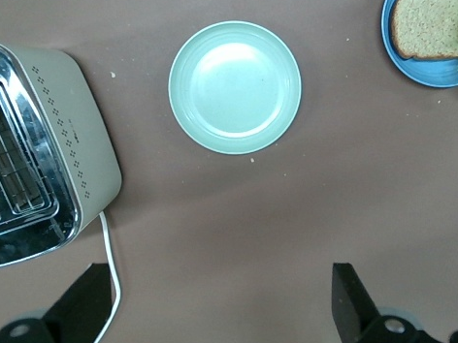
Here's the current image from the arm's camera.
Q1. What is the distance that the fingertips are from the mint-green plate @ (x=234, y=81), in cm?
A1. 43.6 centimeters

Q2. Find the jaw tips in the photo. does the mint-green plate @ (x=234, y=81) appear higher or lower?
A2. higher

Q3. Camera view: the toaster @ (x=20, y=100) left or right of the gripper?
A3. left

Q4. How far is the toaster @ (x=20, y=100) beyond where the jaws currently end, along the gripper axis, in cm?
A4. 24.4 centimeters

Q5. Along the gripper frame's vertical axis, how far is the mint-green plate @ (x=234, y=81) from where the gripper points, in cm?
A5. up: 9.8 centimeters

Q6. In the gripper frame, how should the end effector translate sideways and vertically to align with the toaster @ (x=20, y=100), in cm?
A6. left: 23.3 centimeters / up: 7.2 centimeters

